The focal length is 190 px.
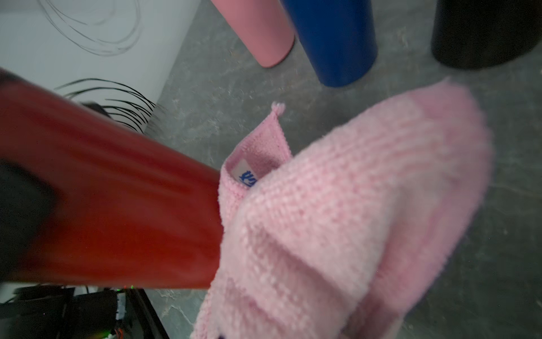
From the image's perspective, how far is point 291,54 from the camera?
0.271 meters

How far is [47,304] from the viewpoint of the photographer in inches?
9.88

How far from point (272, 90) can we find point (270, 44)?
5.4cm

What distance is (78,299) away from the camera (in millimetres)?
290

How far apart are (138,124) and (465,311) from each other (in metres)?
0.690

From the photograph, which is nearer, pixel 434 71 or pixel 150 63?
pixel 434 71

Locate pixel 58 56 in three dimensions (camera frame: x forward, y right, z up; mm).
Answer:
(420, -459, 233)

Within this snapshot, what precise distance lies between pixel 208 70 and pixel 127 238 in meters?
0.403

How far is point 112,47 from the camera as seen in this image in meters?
0.481

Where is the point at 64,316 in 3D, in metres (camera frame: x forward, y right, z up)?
(0.266, -0.283, -0.194)

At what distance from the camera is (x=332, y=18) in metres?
0.148

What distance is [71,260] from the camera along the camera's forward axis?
0.204ft

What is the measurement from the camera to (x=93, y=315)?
28.6cm

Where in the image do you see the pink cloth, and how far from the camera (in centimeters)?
(337, 219), 4.5 centimeters

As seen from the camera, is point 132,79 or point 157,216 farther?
point 132,79

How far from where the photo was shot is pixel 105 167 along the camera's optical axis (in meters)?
0.065

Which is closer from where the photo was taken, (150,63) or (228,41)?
(228,41)

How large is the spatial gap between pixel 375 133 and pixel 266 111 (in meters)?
0.232
